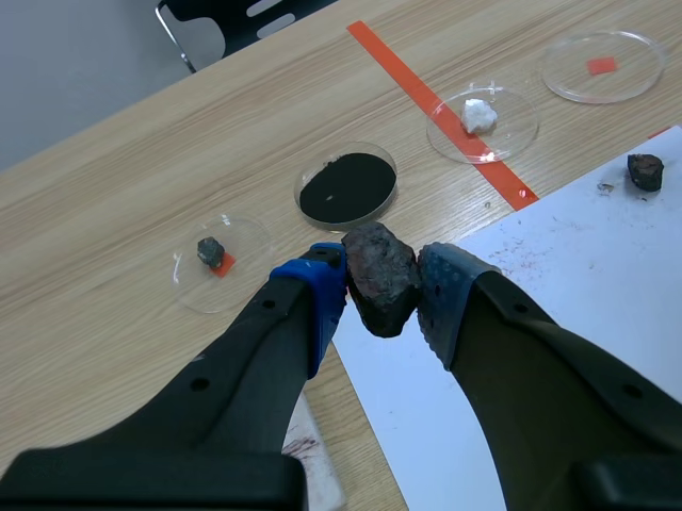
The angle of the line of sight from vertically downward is 35 deg.
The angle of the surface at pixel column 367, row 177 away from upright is 87 deg.
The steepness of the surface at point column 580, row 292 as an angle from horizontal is 1 deg.
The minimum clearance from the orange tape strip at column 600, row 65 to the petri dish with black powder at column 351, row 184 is 0.190 metres.
